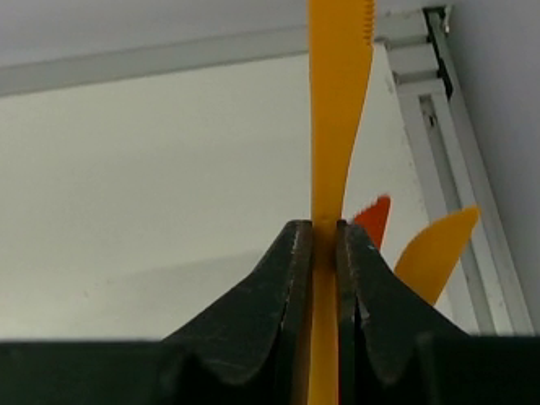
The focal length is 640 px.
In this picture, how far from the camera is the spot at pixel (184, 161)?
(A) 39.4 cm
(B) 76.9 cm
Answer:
A
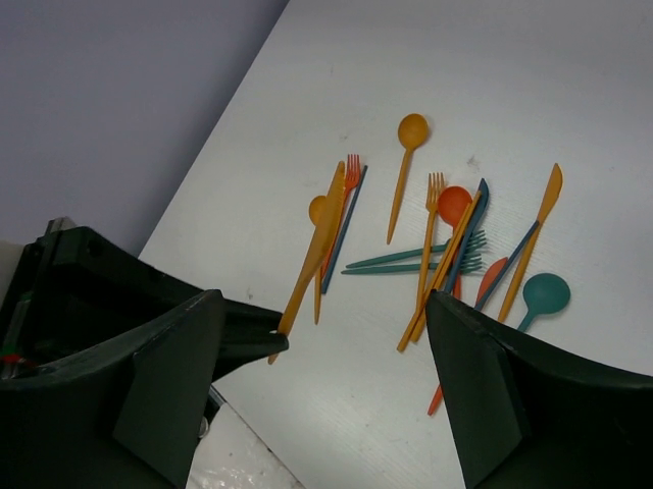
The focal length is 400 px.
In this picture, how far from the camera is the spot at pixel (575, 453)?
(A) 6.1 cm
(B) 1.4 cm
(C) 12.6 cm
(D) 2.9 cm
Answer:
A
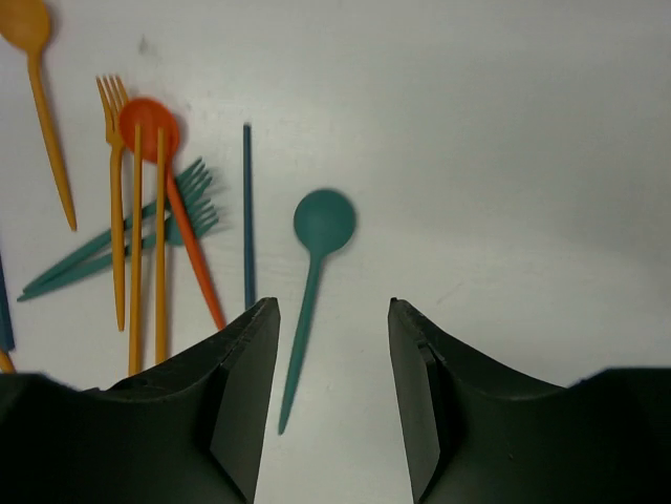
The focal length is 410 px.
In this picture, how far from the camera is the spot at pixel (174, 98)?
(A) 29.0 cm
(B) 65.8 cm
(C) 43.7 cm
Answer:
A
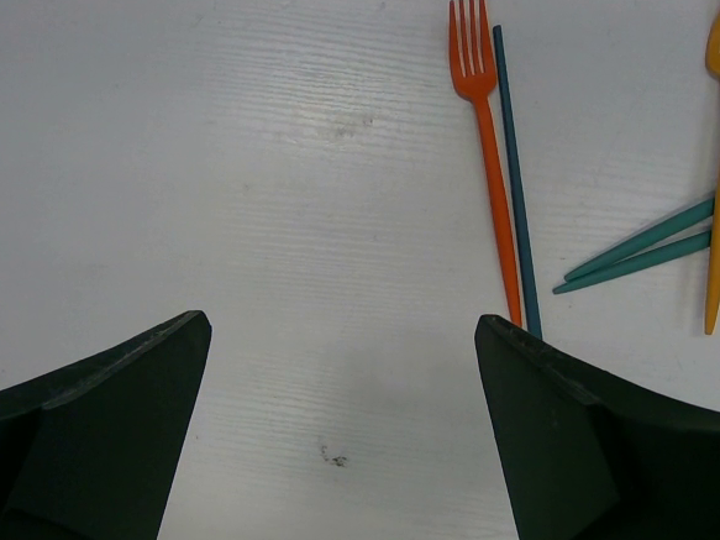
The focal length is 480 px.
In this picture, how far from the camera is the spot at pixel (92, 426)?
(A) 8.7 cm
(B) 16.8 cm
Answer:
A
